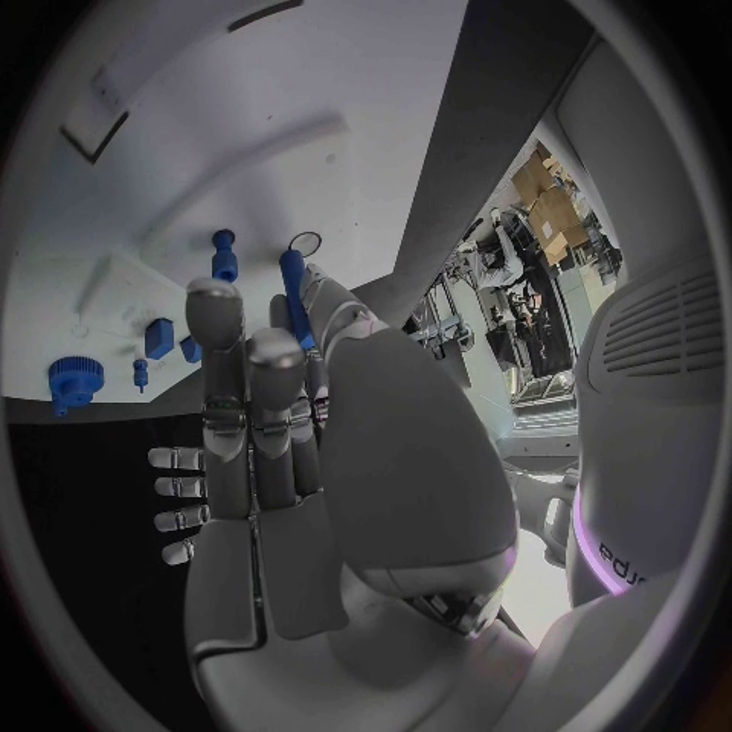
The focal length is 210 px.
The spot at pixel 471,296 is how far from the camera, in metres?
3.10 metres
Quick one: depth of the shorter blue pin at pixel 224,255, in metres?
0.08 metres
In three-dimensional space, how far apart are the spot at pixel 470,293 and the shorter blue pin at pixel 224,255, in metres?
3.69 metres
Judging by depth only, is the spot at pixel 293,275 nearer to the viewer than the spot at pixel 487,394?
yes
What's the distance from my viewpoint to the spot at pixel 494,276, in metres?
2.26 metres
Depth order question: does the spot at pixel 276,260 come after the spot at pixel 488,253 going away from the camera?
no
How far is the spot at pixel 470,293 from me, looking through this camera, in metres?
3.09 metres
